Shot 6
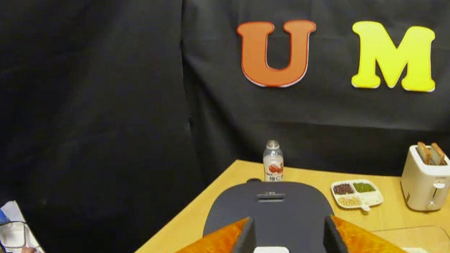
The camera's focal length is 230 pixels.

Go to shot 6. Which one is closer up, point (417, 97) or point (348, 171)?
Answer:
Point (417, 97).
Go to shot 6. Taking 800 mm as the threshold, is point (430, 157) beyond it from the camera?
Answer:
No.
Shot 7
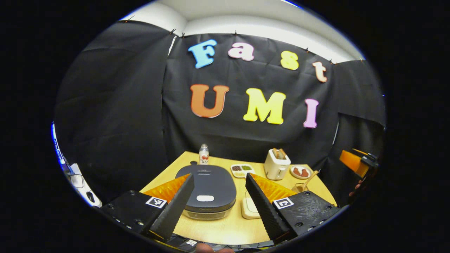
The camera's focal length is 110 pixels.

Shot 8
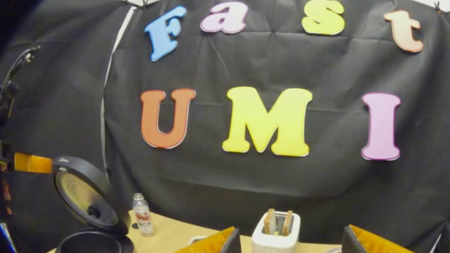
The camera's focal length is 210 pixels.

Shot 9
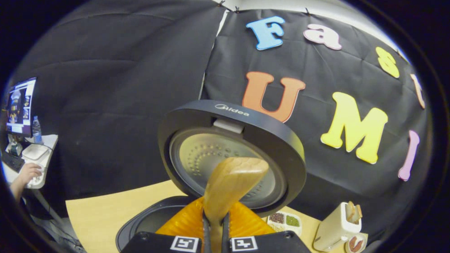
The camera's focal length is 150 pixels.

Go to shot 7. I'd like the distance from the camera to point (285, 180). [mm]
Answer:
Approx. 569 mm.
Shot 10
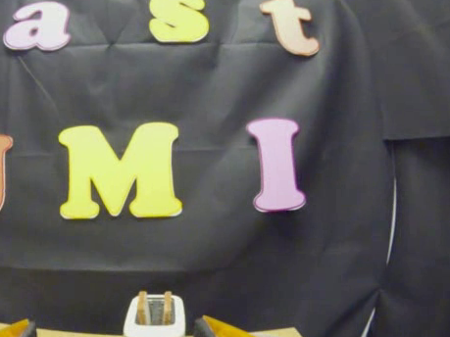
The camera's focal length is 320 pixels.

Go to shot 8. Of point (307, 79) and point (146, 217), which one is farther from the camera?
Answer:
Point (307, 79).
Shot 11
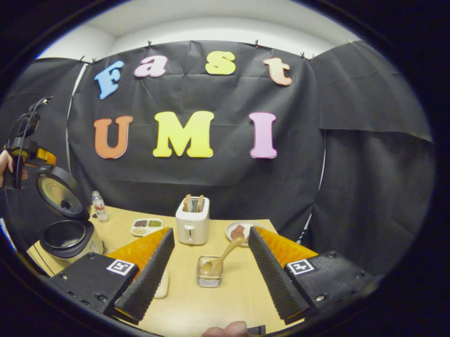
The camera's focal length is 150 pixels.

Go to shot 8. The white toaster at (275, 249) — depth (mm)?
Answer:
Approx. 437 mm.
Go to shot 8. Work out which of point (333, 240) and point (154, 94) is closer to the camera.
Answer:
Point (333, 240).
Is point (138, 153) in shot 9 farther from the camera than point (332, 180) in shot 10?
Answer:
No.
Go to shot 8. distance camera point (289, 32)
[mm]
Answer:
Approx. 845 mm.
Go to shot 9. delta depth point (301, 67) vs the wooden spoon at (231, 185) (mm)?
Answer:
Approx. 580 mm.
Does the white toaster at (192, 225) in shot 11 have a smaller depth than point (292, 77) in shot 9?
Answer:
Yes.
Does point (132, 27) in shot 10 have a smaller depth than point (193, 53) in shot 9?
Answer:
No.
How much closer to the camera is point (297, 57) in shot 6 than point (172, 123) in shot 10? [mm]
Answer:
140 mm.
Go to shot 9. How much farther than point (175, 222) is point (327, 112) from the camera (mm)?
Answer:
Approx. 511 mm.
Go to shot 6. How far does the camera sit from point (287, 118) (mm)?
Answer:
Approx. 855 mm.
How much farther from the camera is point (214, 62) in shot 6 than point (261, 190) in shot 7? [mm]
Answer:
845 mm.
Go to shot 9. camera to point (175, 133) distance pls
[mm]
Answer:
Approx. 188 mm.
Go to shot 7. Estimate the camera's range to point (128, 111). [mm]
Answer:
Approx. 583 mm.
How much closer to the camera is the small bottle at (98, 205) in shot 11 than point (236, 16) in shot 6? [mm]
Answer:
328 mm.
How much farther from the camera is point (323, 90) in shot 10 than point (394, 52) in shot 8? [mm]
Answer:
368 mm.
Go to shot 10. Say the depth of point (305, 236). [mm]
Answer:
Approx. 954 mm.
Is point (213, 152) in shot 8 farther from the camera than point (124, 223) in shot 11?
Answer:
Yes.
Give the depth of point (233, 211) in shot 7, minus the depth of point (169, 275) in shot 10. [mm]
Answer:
-507 mm.
